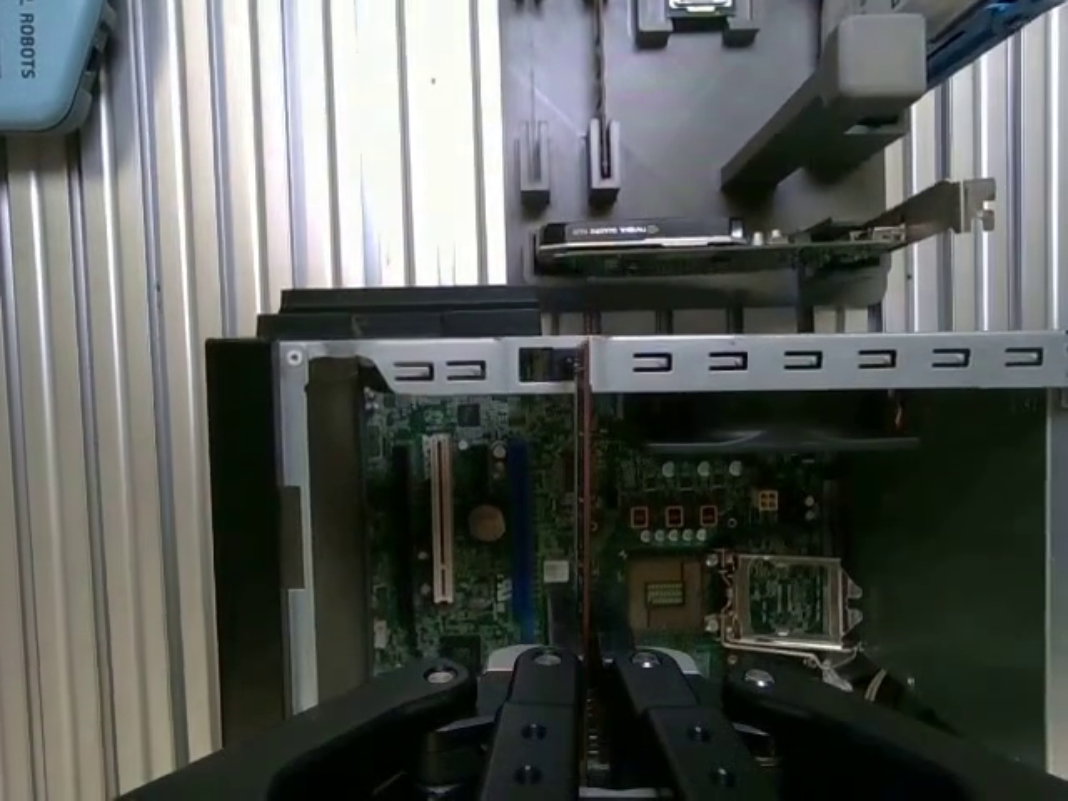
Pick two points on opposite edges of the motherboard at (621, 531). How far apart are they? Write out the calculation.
Actual size ≈ 24.9 cm
Opposite edges: (369, 531), (835, 531)
Size in the image = 835 - 369 = 466 px
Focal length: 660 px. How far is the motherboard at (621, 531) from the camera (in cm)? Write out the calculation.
Depth = focal length · actual size / size in the image = 660 · 24.9 / 466 = 35.3 cm
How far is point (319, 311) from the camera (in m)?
0.221
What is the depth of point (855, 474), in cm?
33.8
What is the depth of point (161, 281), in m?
0.355
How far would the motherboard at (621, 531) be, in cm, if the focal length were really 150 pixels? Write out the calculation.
Depth = focal length · actual size / size in the image = 150 · 24.9 / 466 = 8.0 cm
